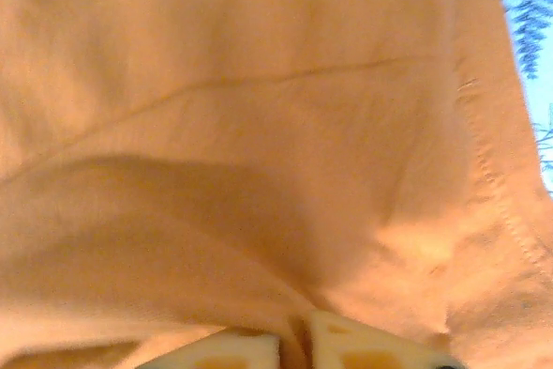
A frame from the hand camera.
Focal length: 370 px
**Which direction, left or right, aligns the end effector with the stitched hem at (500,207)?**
right

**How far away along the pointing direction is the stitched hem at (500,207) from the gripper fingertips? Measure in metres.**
0.049 m

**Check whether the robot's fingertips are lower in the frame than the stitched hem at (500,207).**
yes

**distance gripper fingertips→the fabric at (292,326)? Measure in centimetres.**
1.0 cm

